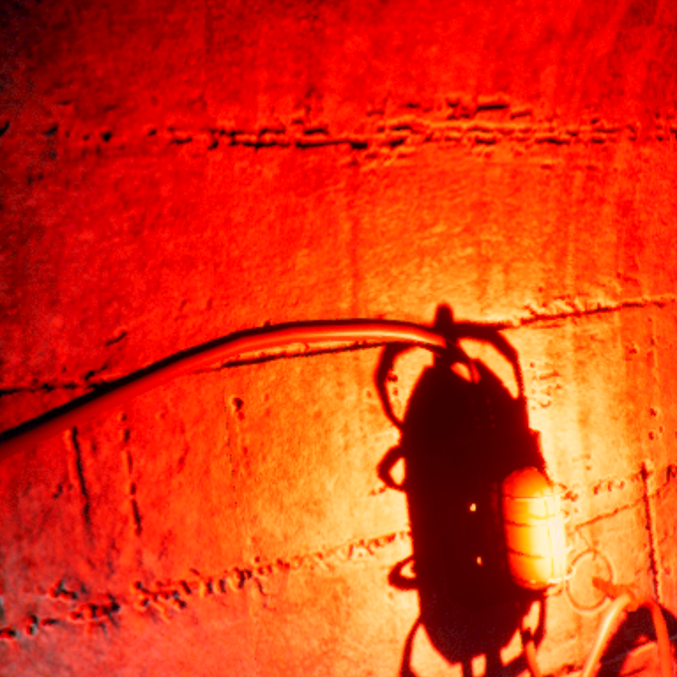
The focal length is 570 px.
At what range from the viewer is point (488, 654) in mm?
1053

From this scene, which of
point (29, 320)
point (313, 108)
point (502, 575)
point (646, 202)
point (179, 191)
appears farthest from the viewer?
point (646, 202)

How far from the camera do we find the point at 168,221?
30.4 inches

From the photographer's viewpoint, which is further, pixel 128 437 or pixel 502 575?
pixel 502 575

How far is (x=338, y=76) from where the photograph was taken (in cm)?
82

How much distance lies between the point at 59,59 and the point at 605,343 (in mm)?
1054

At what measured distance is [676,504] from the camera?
49.9 inches

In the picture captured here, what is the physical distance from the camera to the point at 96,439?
2.51ft

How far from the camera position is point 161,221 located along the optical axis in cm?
77

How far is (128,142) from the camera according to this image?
72 cm

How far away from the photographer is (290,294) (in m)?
0.87

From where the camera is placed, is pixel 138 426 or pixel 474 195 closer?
pixel 138 426

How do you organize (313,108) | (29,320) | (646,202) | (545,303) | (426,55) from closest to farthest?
(29,320), (313,108), (426,55), (545,303), (646,202)

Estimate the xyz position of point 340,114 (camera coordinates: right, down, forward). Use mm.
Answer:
(-4, -324, 839)

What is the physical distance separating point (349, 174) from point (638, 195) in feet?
2.01

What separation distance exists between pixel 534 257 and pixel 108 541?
0.86m

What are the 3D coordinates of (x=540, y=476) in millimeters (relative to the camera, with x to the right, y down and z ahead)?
(306, 218, 940)

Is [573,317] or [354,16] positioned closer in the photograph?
[354,16]

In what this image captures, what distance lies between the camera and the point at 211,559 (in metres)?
0.84

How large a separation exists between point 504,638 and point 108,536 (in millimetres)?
742

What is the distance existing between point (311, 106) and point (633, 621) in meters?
1.15

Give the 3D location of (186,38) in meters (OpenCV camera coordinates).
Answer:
(-0.20, -0.38, 0.71)

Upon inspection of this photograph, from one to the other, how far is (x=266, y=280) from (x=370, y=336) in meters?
0.20
